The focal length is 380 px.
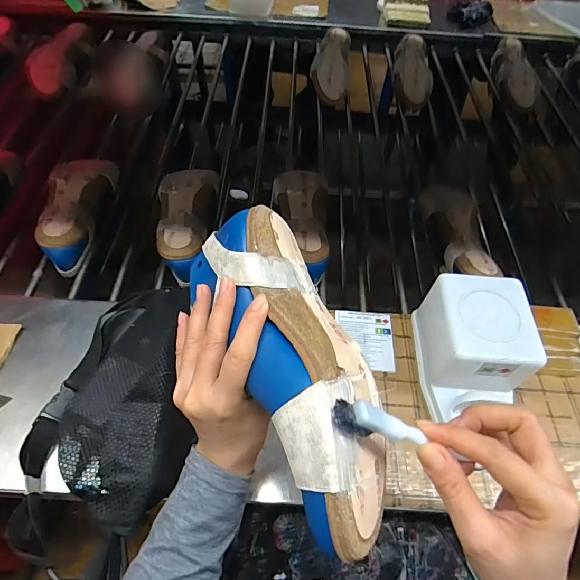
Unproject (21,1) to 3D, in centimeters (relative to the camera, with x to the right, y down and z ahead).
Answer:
(-69.8, -75.0, 100.2)

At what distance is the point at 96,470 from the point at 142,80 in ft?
2.94

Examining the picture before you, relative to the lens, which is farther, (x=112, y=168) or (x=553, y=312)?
(x=112, y=168)

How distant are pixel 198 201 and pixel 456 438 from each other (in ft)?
1.77

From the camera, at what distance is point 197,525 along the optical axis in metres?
0.29

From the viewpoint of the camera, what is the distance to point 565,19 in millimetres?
1118

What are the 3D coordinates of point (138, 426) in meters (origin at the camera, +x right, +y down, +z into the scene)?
(-0.143, 0.129, 0.362)

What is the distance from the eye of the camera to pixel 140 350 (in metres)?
0.42

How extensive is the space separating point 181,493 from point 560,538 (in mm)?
246

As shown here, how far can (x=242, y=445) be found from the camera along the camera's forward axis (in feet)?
0.95

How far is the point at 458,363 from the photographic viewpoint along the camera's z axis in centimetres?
39.3

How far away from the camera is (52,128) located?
84.5cm

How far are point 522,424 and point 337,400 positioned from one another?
0.368 feet

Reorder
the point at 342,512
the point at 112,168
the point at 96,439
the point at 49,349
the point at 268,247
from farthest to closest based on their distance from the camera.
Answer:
the point at 112,168
the point at 49,349
the point at 96,439
the point at 268,247
the point at 342,512

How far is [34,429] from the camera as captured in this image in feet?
1.37

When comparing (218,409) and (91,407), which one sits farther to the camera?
(91,407)

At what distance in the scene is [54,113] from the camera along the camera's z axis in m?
0.86

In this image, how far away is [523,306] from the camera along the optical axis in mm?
421

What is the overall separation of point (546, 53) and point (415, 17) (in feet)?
1.35

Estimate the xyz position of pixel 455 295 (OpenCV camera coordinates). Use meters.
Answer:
(0.181, 0.006, 0.421)

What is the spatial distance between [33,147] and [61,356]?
564mm

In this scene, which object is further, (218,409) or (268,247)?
(268,247)

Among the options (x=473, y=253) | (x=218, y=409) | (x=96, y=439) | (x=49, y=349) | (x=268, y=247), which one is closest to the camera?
(x=218, y=409)
